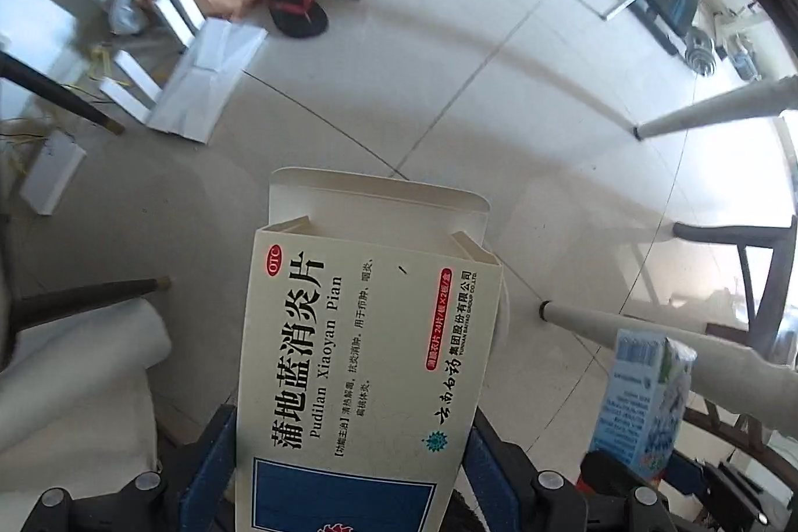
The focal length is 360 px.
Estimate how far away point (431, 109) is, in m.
0.565
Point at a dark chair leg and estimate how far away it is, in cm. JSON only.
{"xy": [116, 292], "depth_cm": 40.3}
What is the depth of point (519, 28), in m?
0.544
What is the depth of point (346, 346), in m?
0.093
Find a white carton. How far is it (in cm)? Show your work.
Pixel: (374, 292)
Edges: (241, 360), (479, 391)
Size in the image = √((479 - 241)² + (391 - 360)²) = 240 px
True size ≈ 6.6 cm
Depth = focal length · true size / size in the image = 360 · 6.6 / 240 = 9.9 cm
